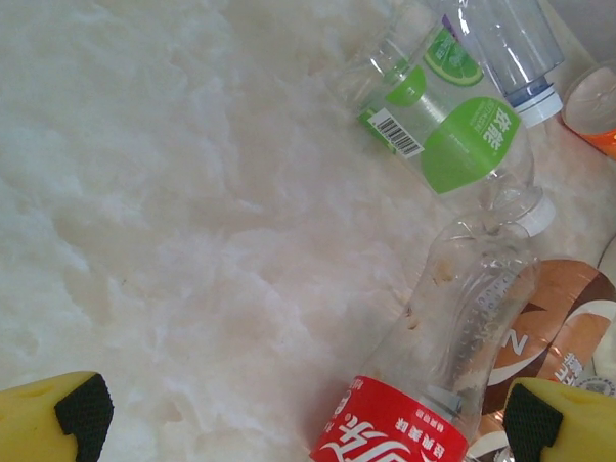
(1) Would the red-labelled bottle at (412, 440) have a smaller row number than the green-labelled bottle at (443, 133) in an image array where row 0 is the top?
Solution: No.
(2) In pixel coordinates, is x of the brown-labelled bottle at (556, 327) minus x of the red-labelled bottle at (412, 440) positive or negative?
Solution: Positive.
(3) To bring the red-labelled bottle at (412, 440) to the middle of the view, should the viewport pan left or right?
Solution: Right.
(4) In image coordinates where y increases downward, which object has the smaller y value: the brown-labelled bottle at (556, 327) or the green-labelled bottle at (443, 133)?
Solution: The green-labelled bottle.
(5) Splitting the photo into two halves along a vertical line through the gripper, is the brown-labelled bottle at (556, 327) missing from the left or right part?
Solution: Left.
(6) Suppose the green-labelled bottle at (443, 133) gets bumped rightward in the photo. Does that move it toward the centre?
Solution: No.
